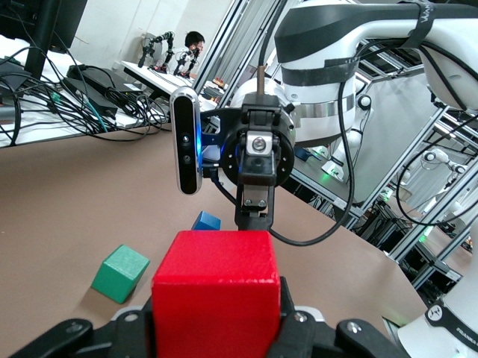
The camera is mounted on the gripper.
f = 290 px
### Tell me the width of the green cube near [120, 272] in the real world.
Roughly 5.3 cm.

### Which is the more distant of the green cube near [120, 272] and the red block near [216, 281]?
The green cube.

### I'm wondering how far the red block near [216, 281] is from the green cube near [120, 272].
Roughly 33.1 cm.

